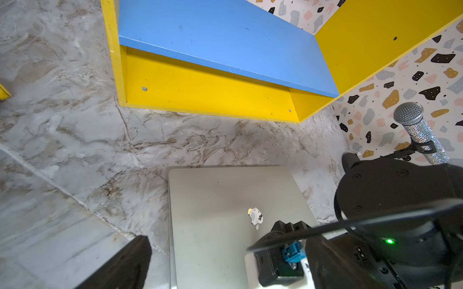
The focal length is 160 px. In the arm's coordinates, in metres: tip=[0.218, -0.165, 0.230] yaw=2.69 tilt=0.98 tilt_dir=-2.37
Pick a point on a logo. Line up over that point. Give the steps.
Logo: pixel (255, 216)
Going straight down, the gripper lands at: (169, 233)
Error right in the picture ~ 0.175 m
Error up in the picture ~ 0.028 m
Picture right, in the arm's axes = (cos(yaw), sin(yaw)) = (cos(2.69), sin(2.69)) = (-0.900, 0.436)
Picture up, in the arm's axes = (-sin(yaw), cos(yaw)) = (-0.436, -0.900)
Move = error right * picture right + error up * picture up = 0.175 * (-0.900, 0.436) + 0.028 * (-0.436, -0.900) = (-0.170, 0.051) m
Target = tip + move = (0.218, -0.165) + (-0.170, 0.051) = (0.048, -0.114) m
Distance to move = sqrt((-0.170)**2 + 0.051**2) = 0.177 m
Lined up before moving (within 0.02 m)? 0.177 >= 0.02, so no
